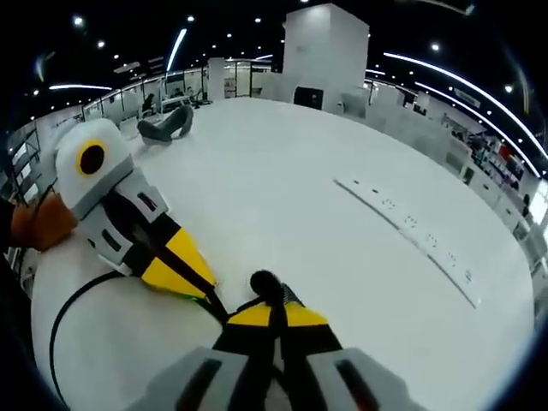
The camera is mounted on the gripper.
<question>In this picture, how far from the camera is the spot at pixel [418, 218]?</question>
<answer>It's about 0.214m away.</answer>
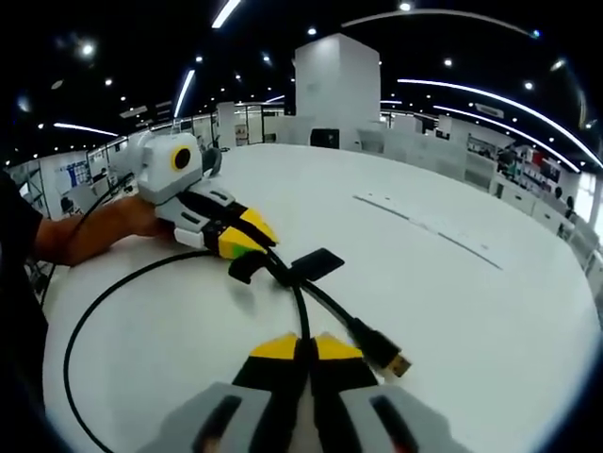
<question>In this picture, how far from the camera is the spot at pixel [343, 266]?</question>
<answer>It's about 0.193m away.</answer>
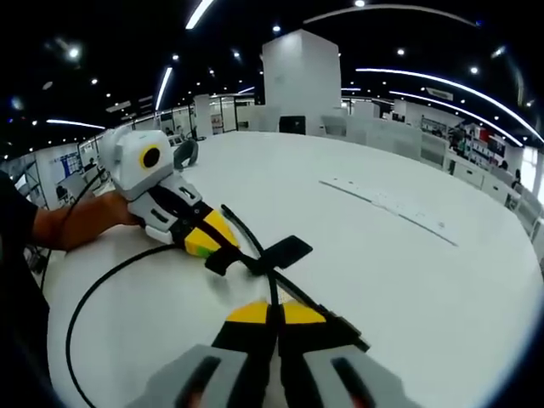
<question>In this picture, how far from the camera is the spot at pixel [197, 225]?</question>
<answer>It's about 0.176m away.</answer>
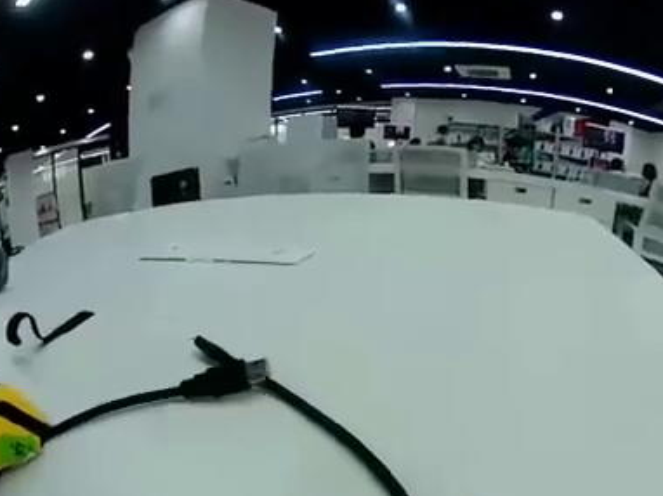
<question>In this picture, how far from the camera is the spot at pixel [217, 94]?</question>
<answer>It's about 2.916m away.</answer>
